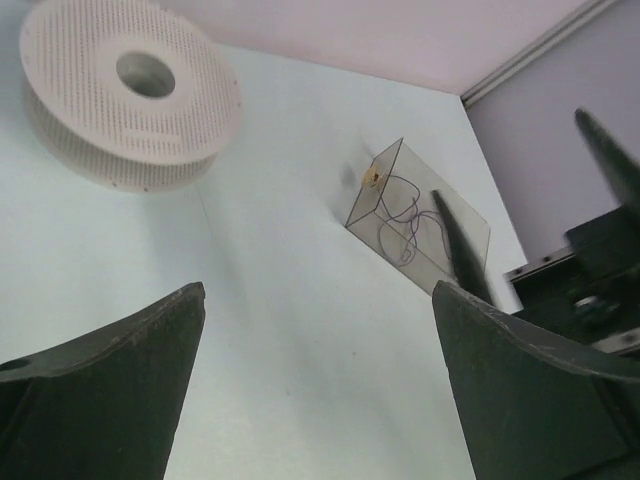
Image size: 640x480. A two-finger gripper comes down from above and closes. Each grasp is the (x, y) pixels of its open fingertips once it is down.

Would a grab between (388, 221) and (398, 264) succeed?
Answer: Yes

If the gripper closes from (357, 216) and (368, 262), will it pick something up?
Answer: No

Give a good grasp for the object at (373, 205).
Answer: [[386, 259], [401, 230]]

